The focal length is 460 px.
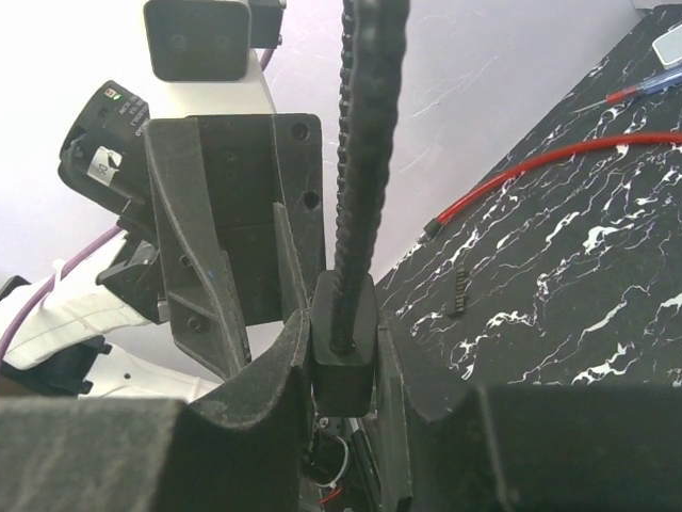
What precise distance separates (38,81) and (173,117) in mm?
570

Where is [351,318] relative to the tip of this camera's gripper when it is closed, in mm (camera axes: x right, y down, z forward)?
(0, -5, -34)

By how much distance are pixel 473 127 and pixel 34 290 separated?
66.4 cm

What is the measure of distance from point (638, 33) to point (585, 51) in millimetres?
90

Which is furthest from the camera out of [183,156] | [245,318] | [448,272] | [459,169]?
[459,169]

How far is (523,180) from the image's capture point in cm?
67.9

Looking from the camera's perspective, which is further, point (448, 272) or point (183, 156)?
point (448, 272)

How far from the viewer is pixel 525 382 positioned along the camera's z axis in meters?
0.488

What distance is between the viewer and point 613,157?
577 mm

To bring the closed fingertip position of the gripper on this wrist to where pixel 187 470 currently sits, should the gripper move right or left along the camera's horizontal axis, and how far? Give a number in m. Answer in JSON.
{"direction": "left", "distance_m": 0.016}

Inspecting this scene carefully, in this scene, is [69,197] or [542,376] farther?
[69,197]

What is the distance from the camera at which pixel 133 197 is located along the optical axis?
0.276 metres

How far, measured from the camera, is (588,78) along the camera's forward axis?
703 millimetres

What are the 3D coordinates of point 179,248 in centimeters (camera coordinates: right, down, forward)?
(-7.0, -0.3, 20.3)

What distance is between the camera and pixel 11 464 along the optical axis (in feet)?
0.102

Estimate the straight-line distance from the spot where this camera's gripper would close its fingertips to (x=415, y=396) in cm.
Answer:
7.1

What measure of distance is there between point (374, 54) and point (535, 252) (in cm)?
57.0

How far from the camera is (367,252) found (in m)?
0.097

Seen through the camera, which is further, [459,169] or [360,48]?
[459,169]

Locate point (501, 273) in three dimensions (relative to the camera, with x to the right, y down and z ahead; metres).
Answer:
(0.213, 0.023, 0.606)

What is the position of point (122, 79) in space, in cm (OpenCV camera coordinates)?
(-30.0, -24.2, 64.0)

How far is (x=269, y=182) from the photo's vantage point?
219 mm

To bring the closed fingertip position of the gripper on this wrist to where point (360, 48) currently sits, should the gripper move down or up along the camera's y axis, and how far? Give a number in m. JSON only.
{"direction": "up", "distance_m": 0.051}

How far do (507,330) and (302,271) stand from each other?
0.425 meters

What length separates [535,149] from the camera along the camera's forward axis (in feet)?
2.289

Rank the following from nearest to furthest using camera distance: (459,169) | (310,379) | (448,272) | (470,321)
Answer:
(310,379) < (470,321) < (448,272) < (459,169)
